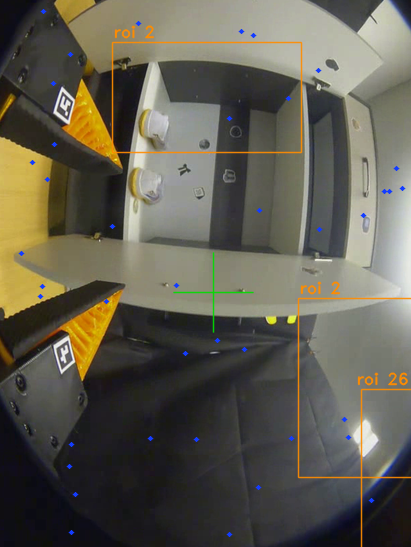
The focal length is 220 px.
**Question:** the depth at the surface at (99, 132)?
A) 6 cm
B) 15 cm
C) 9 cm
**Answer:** C) 9 cm

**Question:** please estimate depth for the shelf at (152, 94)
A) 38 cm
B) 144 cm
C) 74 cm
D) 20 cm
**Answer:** A) 38 cm

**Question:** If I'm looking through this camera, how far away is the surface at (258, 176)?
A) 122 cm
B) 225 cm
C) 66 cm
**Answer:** C) 66 cm

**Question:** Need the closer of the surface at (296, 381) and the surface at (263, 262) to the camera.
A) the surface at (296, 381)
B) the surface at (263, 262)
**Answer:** B) the surface at (263, 262)

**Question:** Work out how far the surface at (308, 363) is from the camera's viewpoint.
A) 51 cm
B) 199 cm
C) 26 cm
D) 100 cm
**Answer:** D) 100 cm

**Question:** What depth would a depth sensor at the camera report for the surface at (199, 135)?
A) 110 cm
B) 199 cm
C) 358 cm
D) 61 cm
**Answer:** D) 61 cm

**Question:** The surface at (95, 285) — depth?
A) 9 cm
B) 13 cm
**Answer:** B) 13 cm

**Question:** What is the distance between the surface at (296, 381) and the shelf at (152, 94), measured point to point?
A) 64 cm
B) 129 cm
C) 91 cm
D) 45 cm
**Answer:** B) 129 cm

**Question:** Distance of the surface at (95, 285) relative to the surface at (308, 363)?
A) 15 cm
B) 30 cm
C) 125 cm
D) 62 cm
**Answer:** C) 125 cm

